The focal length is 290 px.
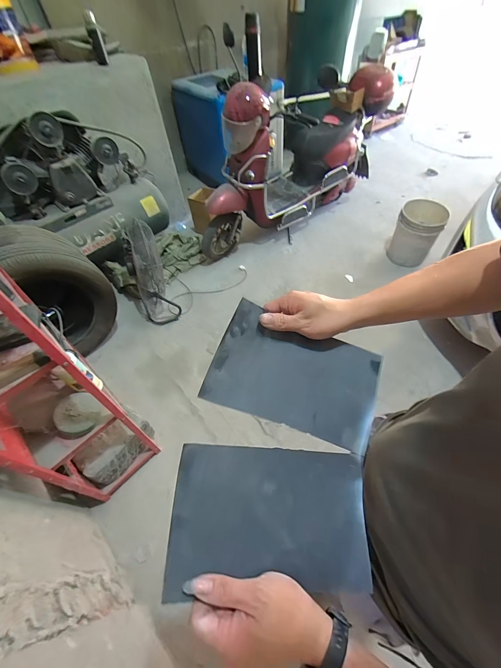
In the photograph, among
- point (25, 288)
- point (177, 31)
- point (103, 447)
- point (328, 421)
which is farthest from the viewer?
point (177, 31)

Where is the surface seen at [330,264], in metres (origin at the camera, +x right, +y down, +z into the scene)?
(0.574, -0.498, 2.058)

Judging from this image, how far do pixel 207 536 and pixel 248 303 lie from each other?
0.871ft

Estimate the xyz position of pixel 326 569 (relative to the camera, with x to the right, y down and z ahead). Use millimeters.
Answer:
(84, 261, 318)

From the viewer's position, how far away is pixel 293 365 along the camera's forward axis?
38.5 centimetres

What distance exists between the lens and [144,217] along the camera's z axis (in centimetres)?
191.9

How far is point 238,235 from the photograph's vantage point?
209.2cm

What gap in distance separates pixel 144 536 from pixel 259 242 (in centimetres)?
194.7

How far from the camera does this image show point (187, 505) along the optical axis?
30.8cm

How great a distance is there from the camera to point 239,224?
2.03 metres

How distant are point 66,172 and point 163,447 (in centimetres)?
154.7

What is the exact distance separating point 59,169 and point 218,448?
1.87 m

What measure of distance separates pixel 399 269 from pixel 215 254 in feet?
4.29

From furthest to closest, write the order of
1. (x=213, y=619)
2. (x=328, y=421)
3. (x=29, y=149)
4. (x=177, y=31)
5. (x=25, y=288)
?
(x=177, y=31) > (x=29, y=149) > (x=25, y=288) > (x=328, y=421) > (x=213, y=619)

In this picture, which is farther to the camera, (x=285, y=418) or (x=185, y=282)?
(x=185, y=282)

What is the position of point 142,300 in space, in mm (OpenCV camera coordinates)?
(-730, -228, 1939)

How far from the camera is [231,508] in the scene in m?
0.32

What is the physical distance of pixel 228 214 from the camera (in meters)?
1.89

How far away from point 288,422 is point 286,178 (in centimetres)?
227.3

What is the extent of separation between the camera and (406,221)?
1860 millimetres

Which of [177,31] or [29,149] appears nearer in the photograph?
[29,149]

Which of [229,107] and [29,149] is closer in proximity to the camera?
[229,107]

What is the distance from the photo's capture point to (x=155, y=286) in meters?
1.77
